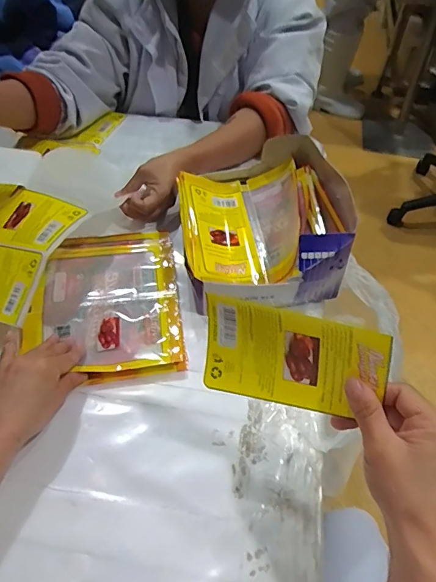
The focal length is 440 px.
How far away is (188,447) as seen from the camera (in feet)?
1.46

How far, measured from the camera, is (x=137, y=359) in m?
0.49

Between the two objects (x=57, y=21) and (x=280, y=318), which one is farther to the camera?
(x=57, y=21)

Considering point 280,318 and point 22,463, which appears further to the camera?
point 22,463

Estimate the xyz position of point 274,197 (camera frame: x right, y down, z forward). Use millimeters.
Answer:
(77, -127, 600)

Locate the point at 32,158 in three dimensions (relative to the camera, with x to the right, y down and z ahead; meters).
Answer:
(-0.266, -0.190, 0.629)

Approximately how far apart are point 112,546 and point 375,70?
2751 millimetres

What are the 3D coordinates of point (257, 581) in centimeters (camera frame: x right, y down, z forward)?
(3.4, 24.7, 37.5)

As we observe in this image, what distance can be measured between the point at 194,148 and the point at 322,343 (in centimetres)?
41.9

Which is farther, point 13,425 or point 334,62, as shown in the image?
point 334,62

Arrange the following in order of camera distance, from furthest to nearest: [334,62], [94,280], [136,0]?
[334,62], [136,0], [94,280]

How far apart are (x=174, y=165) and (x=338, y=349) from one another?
0.41 m

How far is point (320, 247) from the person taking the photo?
19.05 inches

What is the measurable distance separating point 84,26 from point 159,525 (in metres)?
0.75

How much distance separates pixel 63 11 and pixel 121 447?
0.78 meters

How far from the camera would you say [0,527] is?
0.40 meters

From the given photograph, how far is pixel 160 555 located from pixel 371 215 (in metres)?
1.47

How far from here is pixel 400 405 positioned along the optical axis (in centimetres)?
30.3

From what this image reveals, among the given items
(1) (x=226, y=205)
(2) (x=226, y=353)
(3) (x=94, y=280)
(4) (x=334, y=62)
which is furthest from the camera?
(4) (x=334, y=62)

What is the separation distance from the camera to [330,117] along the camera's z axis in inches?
78.23

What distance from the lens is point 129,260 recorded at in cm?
56.6

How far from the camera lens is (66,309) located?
1.717 feet

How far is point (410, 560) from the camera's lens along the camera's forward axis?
0.28 meters
